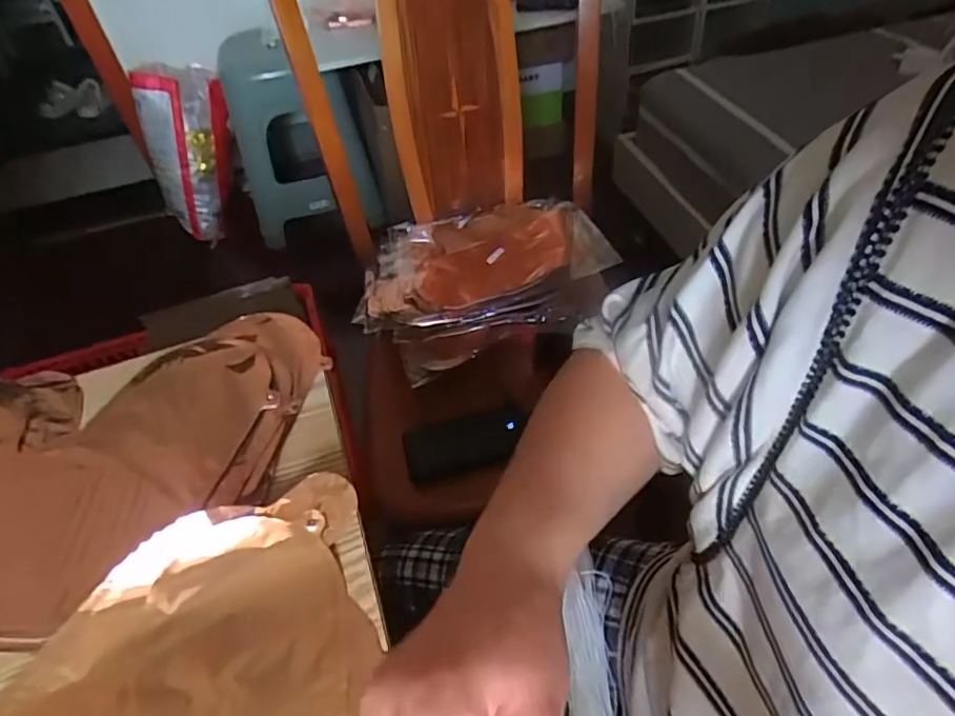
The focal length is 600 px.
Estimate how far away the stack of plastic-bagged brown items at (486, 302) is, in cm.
88.2
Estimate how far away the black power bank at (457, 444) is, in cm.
76.9
